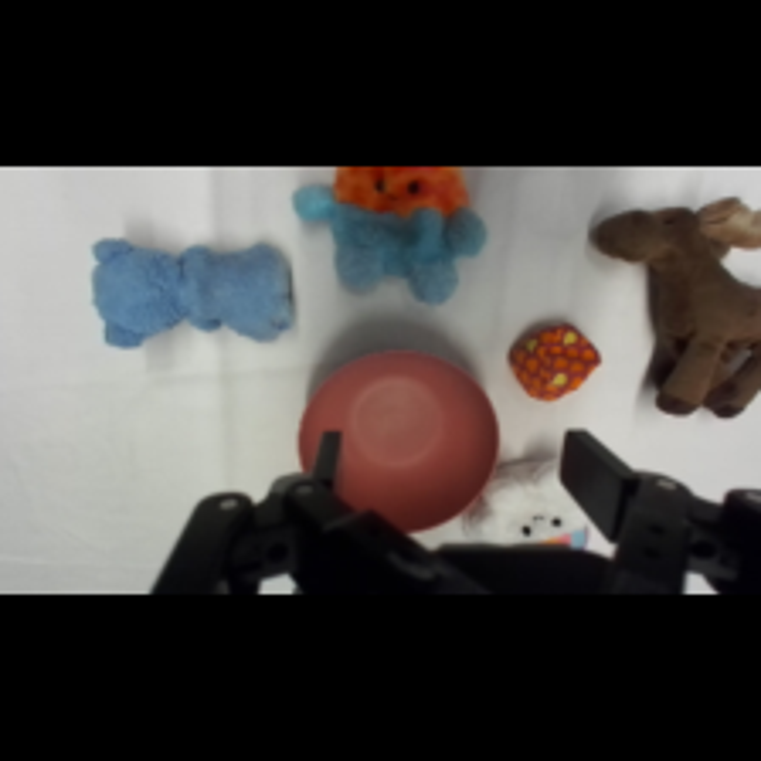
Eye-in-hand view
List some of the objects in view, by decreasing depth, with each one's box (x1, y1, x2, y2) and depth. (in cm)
1. red bowl: [299, 353, 499, 533], 41.8 cm
2. white plush toy: [465, 462, 588, 547], 38.6 cm
3. orange patterned bean bag: [510, 326, 601, 401], 35.6 cm
4. brown plush moose: [591, 200, 761, 418], 33.2 cm
5. blue plush toy: [95, 241, 292, 350], 32.2 cm
6. orange and blue plush toy: [296, 166, 486, 306], 30.2 cm

